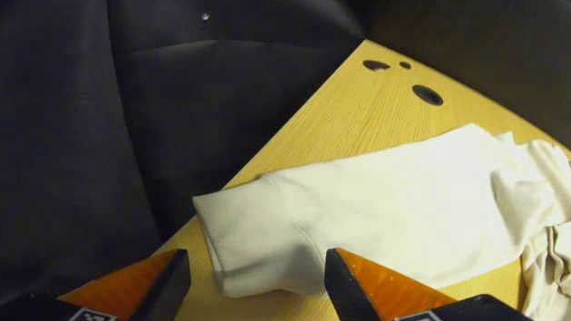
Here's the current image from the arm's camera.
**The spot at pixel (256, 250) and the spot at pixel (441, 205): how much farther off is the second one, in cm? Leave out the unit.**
6.0

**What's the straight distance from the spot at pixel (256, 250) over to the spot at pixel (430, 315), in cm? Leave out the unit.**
13.0

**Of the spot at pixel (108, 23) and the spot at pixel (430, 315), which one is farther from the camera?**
spot at pixel (108, 23)

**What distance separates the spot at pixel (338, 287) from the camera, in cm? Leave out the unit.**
12.7

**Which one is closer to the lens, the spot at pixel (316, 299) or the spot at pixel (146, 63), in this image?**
spot at pixel (316, 299)

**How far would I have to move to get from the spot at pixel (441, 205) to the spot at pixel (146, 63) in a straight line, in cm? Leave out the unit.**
45.4

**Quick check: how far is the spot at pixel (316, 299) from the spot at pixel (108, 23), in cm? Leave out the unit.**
45.3

